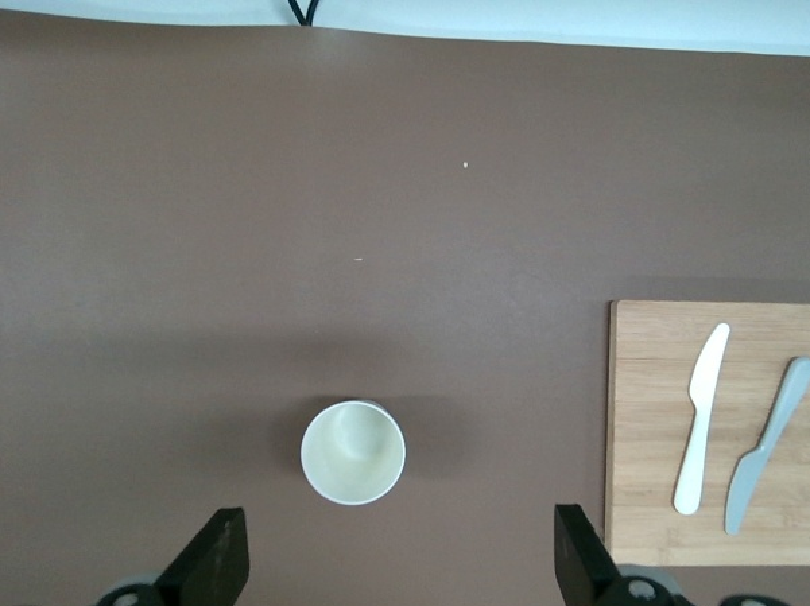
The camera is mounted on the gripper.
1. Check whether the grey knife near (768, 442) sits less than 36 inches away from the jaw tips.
Yes
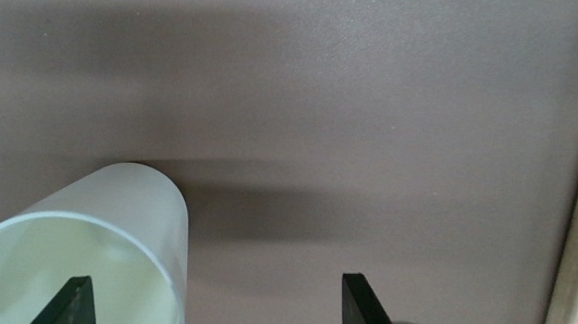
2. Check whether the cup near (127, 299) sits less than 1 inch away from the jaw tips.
No
